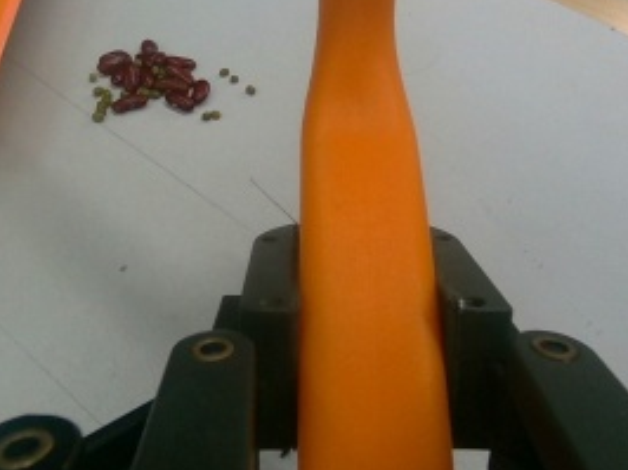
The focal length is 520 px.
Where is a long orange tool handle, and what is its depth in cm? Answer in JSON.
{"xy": [374, 409], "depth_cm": 7.4}
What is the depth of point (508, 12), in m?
0.348
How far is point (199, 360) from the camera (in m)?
0.069
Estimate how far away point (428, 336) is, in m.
0.081
